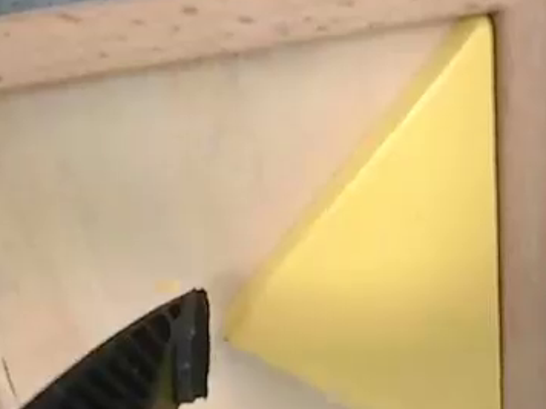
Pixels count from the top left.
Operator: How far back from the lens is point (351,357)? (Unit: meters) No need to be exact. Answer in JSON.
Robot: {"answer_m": 0.14}
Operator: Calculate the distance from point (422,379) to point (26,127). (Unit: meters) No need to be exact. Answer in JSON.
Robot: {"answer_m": 0.09}
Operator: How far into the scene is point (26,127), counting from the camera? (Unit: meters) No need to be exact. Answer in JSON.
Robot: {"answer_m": 0.12}
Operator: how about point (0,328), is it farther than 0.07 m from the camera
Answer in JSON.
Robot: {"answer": true}
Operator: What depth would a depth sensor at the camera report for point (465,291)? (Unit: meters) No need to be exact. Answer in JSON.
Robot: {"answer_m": 0.14}
